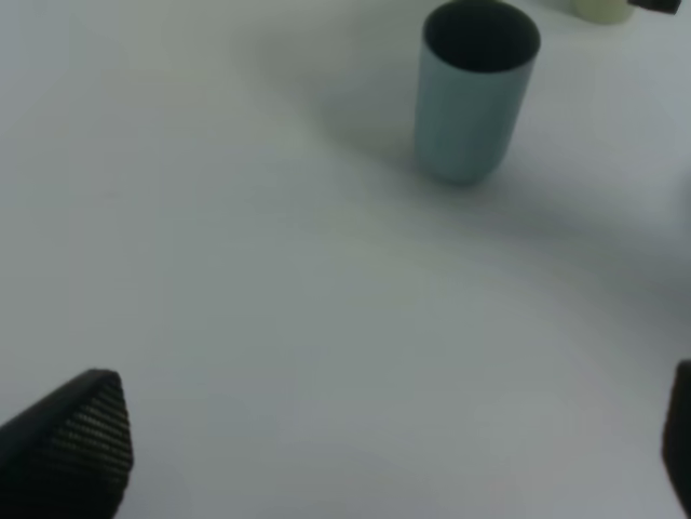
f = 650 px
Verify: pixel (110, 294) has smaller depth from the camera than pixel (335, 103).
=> Yes
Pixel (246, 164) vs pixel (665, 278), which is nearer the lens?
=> Pixel (665, 278)
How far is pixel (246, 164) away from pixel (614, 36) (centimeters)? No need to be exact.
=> 31 cm
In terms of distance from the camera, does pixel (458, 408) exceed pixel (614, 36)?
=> No
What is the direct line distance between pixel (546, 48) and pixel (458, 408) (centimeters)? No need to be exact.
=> 32 cm
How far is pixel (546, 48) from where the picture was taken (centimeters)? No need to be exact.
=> 51 cm
